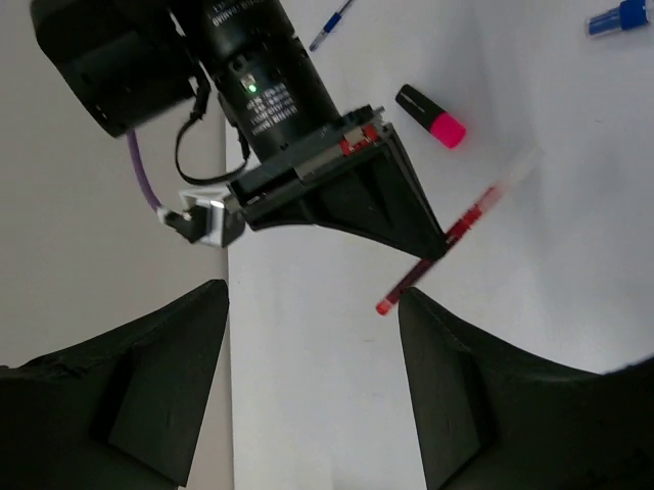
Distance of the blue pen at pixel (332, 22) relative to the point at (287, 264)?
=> 36.0 cm
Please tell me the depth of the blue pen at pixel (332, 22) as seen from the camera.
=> 57.6 cm
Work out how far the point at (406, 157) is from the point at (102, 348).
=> 19.5 cm
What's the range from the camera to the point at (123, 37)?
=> 19.5 cm
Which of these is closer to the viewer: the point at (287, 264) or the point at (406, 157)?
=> the point at (406, 157)
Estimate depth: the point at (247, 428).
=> 65.7 cm
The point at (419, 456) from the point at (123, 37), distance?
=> 45.7 cm
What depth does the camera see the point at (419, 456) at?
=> 43.6 cm
